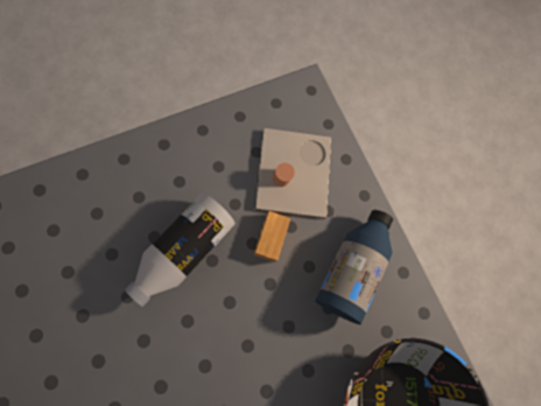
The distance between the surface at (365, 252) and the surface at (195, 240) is 20.8cm.
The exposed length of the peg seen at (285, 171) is 2.9cm.
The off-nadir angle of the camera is 16°.
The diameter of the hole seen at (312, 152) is 3.8cm.
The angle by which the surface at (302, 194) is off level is 0°.
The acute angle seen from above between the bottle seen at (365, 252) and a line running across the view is 62°.
